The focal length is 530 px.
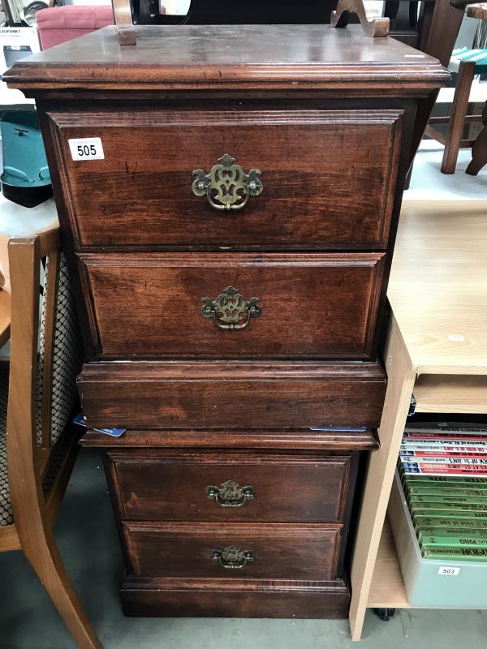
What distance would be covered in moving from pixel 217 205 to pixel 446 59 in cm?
86

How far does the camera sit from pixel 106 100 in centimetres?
61

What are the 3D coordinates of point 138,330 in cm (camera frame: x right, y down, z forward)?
(-15, 1, 77)

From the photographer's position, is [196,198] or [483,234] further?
[483,234]

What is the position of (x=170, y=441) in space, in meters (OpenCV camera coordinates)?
(-0.12, 0.19, 0.86)

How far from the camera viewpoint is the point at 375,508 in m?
0.89

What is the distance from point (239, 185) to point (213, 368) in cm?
28

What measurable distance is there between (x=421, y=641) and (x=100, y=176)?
1.08 meters

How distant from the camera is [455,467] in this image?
1.02m

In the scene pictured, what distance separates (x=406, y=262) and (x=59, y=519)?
104 cm

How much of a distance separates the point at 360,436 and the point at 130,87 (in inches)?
23.9

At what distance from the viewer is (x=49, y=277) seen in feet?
2.40

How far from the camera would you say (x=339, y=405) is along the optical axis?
0.82 m

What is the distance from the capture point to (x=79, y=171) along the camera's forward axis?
649mm

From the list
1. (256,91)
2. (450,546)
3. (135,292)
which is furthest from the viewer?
(450,546)

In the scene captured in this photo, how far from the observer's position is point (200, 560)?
3.43 feet

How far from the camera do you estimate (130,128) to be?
0.62 meters

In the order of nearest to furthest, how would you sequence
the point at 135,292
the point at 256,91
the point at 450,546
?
the point at 256,91 < the point at 135,292 < the point at 450,546

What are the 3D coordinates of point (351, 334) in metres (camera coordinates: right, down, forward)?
(0.16, 0.01, 0.77)

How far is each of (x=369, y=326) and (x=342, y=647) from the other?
0.72 meters

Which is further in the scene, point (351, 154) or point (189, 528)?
point (189, 528)

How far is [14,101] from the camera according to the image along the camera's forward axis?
140 inches

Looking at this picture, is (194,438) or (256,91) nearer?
(256,91)
